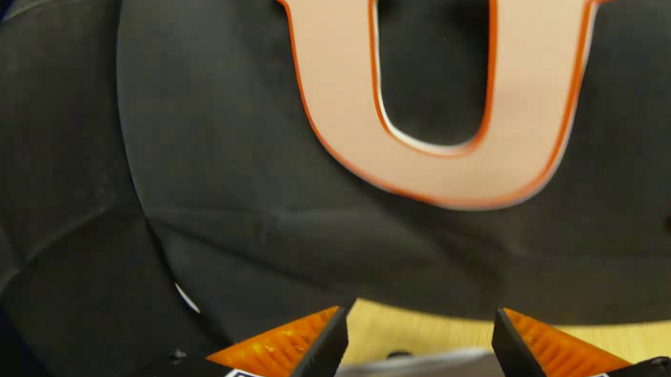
depth from camera for the point at (622, 111)
Answer:
7.0 in
Between the point at (622, 111) and the point at (538, 35), what's the distance?
Answer:
4.7 in
What is the distance between the camera and the point at (433, 212)?
Answer:
14.0 in
What's the depth of the point at (348, 249) in this frame?
Answer:
18.4 in
Find the distance between the point at (509, 148) and the point at (603, 62).
Answer:
5.3 in
Along the camera's depth axis, how much farther is the point at (509, 148) than the point at (538, 35)?
Answer:
3.1 in
If I'm looking through this camera, how far away is the point at (603, 62)?
Answer:
6.6 in
How far into the scene is the point at (245, 61), counting from the camera?
Answer:
15.0 in
